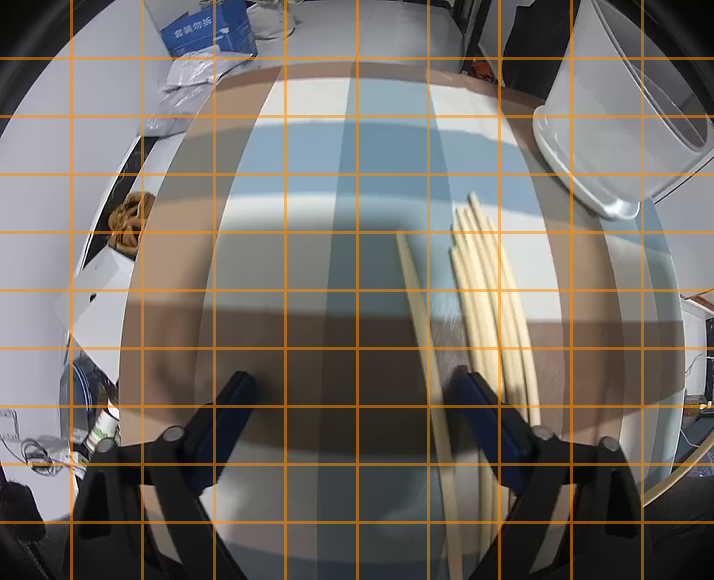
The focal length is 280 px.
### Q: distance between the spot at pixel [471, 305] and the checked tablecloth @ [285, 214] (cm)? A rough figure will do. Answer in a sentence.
From the spot at pixel [471, 305] to the checked tablecloth @ [285, 214] it is 10 centimeters.

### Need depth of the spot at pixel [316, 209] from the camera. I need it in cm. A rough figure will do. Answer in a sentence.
From the viewpoint of this photo, the spot at pixel [316, 209] is 13 centimeters away.

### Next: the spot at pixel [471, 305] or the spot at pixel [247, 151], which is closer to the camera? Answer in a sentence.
In the comparison between the spot at pixel [471, 305] and the spot at pixel [247, 151], the closer to the camera is the spot at pixel [471, 305].

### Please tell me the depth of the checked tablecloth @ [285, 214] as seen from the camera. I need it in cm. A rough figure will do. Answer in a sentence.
The checked tablecloth @ [285, 214] appears at a camera distance of 13 centimeters.

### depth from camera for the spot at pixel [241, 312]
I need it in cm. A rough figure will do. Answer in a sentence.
From the look of it, the spot at pixel [241, 312] is 12 centimeters from the camera.

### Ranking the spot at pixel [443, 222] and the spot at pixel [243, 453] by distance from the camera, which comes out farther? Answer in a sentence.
In this photo, of the spot at pixel [443, 222] and the spot at pixel [243, 453], the more distant one is the spot at pixel [443, 222].

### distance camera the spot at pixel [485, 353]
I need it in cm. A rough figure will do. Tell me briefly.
The spot at pixel [485, 353] sits 11 centimeters from the camera.

